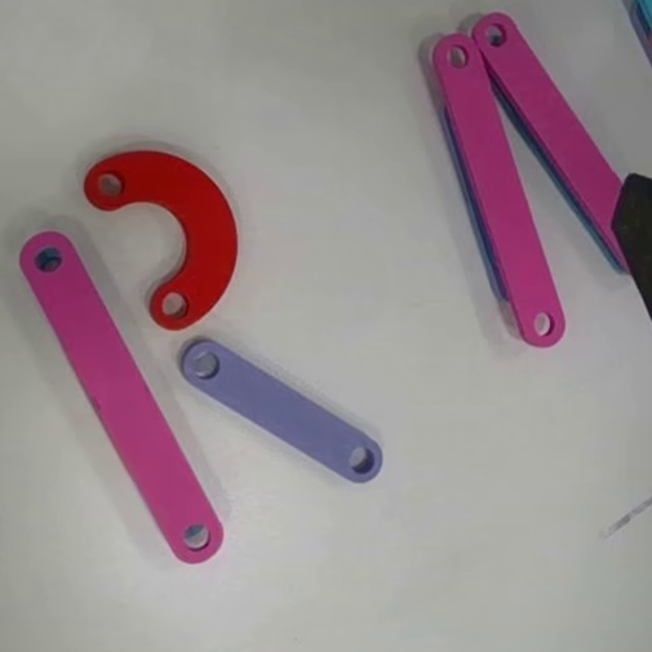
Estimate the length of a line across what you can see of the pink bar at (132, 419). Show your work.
True size: about 13.1 cm
Edges: (34, 235), (206, 558)
Size in the image = sqrt((206 - 34)^2 + (558 - 235)^2) = 366 px
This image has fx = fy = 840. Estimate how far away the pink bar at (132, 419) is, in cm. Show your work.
Distance = focal length * true size / size in the image = 840 * 13.1 / 366 = 30.1 cm
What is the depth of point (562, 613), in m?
0.337
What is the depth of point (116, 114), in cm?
31.3
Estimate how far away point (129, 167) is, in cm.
30.7
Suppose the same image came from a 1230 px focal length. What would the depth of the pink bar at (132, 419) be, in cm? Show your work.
Distance = focal length * true size / size in the image = 1230 * 13.1 / 366 = 44.0 cm
